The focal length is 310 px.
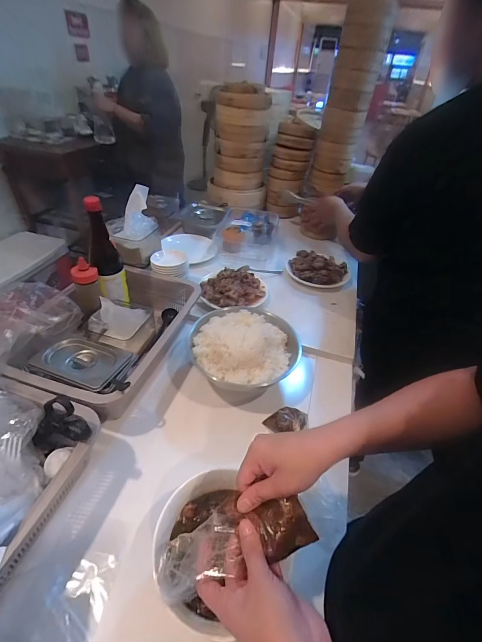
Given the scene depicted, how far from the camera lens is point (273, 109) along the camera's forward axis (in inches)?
48.28

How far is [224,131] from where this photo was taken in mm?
1129

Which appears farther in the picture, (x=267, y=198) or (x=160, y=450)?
(x=267, y=198)

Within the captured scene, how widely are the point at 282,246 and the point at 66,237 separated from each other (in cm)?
172.1

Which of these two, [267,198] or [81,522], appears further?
[267,198]

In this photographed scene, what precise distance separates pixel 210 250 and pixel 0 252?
56.42 inches

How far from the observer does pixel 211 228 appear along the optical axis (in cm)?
111.7

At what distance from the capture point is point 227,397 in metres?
0.634

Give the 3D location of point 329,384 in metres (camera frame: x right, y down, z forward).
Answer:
(0.219, 0.157, 0.760)

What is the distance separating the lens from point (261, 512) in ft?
1.106

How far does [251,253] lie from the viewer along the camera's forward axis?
3.370 ft

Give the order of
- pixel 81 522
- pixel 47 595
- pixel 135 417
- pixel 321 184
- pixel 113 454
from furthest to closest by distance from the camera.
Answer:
pixel 321 184 > pixel 135 417 > pixel 113 454 > pixel 81 522 > pixel 47 595

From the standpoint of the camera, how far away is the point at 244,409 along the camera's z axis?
621 millimetres

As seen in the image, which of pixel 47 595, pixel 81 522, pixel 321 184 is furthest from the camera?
pixel 321 184

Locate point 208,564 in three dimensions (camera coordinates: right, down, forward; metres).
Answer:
(-0.034, 0.257, 0.326)

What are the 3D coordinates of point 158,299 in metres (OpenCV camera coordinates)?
(-0.216, -0.056, 0.809)

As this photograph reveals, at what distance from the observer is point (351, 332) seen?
80.0 cm

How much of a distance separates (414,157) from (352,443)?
0.600 m

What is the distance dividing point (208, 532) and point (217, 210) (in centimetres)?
107.6

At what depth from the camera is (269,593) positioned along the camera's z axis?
0.275 m

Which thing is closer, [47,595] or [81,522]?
[47,595]

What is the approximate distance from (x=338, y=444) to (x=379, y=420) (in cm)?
6.2

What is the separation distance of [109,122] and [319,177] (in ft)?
4.704
